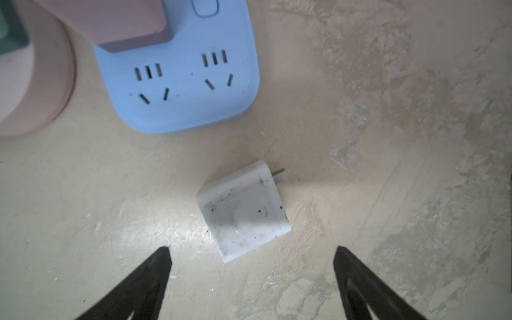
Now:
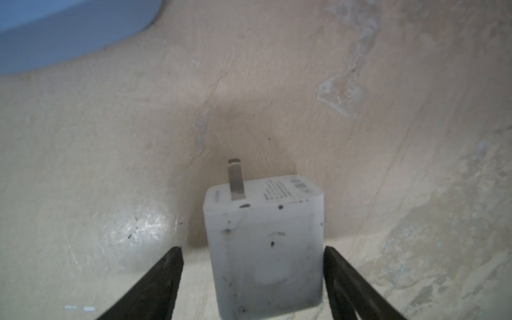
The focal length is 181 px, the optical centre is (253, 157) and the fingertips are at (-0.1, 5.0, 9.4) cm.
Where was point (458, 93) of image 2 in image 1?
[419, 162]
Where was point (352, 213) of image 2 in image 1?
[347, 234]
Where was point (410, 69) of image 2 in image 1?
[387, 145]
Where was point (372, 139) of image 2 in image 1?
[362, 186]
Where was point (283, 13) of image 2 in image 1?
[313, 111]
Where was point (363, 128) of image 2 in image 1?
[357, 178]
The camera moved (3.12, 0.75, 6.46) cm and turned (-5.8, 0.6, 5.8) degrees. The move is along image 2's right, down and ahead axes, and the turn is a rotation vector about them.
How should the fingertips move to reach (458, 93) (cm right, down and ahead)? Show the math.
In image 1: (419, 162)
Lens distortion: small
Corrected for the turn = (419, 162) rotated by (5.8, -0.6, -5.8) degrees = (415, 127)
Parallax in x = 415 - 458 = -43 px
Pixels from centre = 415 - 253 = 162 px
Depth = (focal length · move right - pixels from centre · move ahead) / parallax = (181 · 3.12 - 162 · 6.46) / (-43) = (564.72 - 1046.52) / (-43) = -481.8 / (-43) = 11.2 cm
Right of the camera ≈ 12.8 cm
Down from the camera ≈ -3.8 cm
From the fingertips = (right, down, depth) - fingertips = (12.8, -3.8, 11.2) - (-0.1, 5.0, 9.4) = (12.9, -8.8, 1.8) cm
Between the fingers? no
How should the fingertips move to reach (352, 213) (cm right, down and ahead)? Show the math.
In image 1: (347, 234)
Lens distortion: small
Corrected for the turn = (347, 234) rotated by (5.8, -0.6, -5.8) degrees = (348, 204)
Parallax in y = 204 - 213 = -9 px, too small to triangulate
Estimated depth ≈ 12.0 cm
Right of the camera ≈ 6.6 cm
Down from the camera ≈ 3.5 cm
From the fingertips = (right, down, depth) - fingertips = (6.6, 3.5, 12.0) - (-0.1, 5.0, 9.4) = (6.7, -1.5, 2.6) cm
Between the fingers? no
